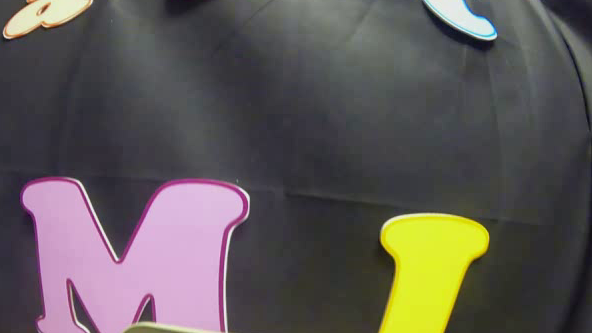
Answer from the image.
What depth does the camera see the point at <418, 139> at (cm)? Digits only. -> 40.2
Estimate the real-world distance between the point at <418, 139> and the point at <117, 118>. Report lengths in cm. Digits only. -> 40.6
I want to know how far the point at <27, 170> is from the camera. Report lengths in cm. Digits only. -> 36.8
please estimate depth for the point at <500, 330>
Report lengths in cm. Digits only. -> 37.6
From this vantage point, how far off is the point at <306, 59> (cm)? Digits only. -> 41.9
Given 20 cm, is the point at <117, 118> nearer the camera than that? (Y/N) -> N.
